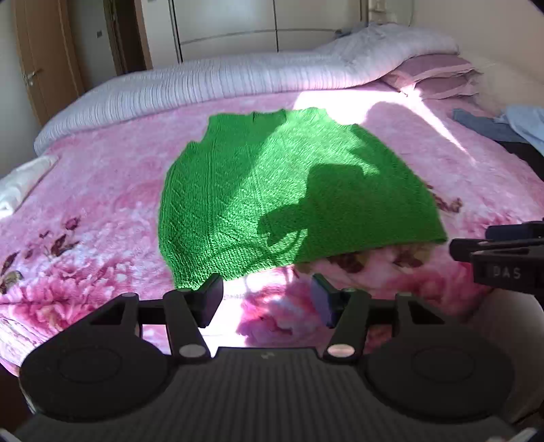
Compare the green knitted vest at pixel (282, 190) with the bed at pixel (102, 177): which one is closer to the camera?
the green knitted vest

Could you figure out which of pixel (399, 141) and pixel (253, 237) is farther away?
pixel (399, 141)

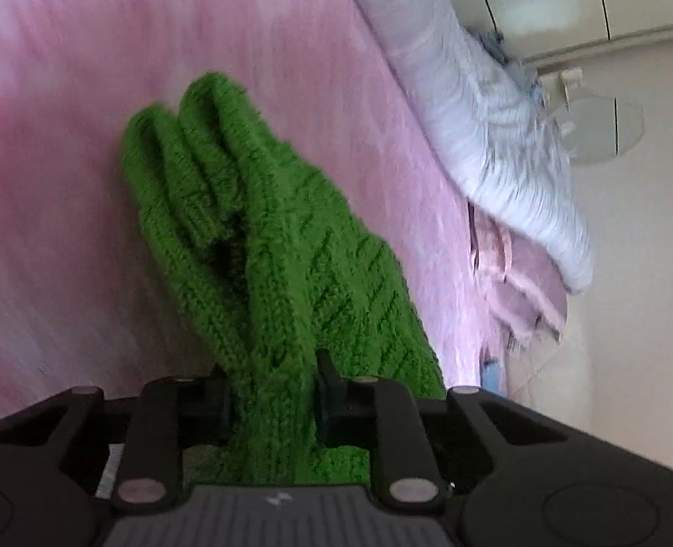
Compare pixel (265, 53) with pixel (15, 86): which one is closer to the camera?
pixel (15, 86)

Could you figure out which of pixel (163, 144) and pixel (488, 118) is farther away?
pixel (488, 118)

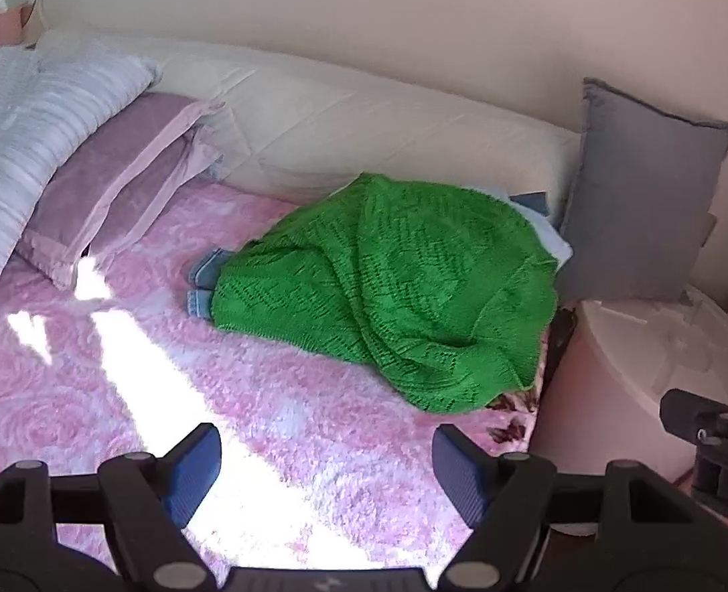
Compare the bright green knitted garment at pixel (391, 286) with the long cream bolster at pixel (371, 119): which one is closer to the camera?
the bright green knitted garment

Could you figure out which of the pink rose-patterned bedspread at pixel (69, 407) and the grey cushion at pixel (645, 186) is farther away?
the grey cushion

